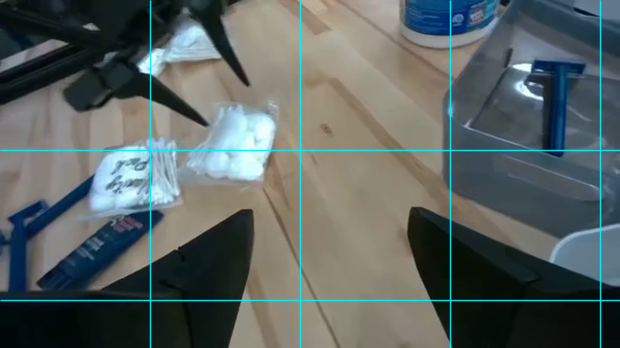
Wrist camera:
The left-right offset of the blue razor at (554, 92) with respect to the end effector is 20 cm right.
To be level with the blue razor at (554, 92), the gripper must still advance 18 cm.
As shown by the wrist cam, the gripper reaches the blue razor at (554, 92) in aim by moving up.
